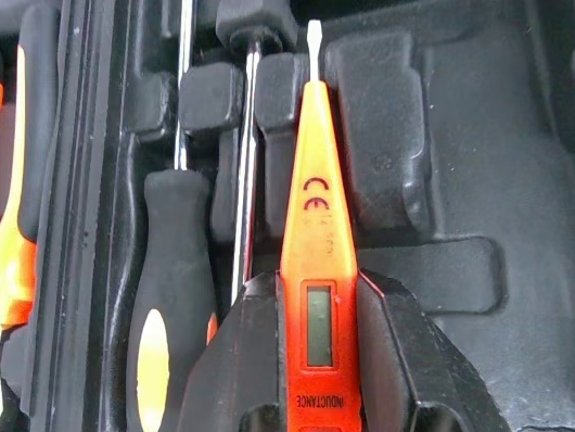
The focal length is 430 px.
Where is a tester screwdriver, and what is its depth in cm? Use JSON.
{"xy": [317, 272], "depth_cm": 9.1}
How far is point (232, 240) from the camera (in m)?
0.111
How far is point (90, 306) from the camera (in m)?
0.110
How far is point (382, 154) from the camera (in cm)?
9.9
